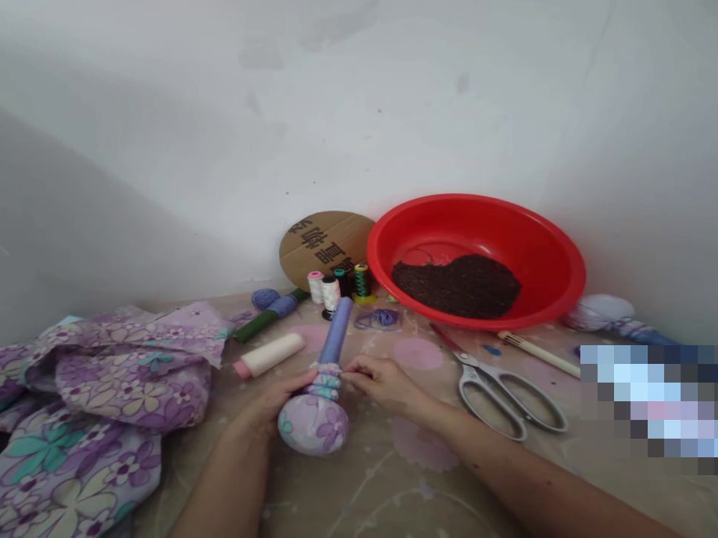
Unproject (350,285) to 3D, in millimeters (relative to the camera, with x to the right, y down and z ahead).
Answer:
(-22, 55, 582)

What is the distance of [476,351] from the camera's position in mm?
437

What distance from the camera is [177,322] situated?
1.317ft

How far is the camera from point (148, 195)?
5.122ft

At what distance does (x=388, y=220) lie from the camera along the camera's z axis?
19.43 inches

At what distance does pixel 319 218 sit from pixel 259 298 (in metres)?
0.299

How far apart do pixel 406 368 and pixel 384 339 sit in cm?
7.6

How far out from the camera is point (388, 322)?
19.23 inches

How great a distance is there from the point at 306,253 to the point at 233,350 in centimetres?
32.0

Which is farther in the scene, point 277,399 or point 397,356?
point 397,356

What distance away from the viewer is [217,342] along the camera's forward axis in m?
0.393

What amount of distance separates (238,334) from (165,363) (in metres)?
0.144

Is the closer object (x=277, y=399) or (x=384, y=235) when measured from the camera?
(x=277, y=399)

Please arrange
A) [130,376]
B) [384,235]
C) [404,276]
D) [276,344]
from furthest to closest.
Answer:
[404,276]
[384,235]
[276,344]
[130,376]

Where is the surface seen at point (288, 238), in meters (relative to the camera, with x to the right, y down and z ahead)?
(-0.175, -0.100, 0.561)

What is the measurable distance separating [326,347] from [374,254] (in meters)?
0.247

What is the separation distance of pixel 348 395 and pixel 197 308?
1.220 ft

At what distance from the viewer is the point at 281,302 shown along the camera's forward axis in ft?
1.768

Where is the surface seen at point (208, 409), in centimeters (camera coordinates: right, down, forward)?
(-22.0, 27.4, 31.8)

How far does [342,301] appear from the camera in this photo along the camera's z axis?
17.34 inches

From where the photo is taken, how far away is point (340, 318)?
404 mm

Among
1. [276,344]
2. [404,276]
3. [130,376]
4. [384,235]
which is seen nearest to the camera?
[130,376]

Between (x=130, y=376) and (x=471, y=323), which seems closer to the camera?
(x=130, y=376)
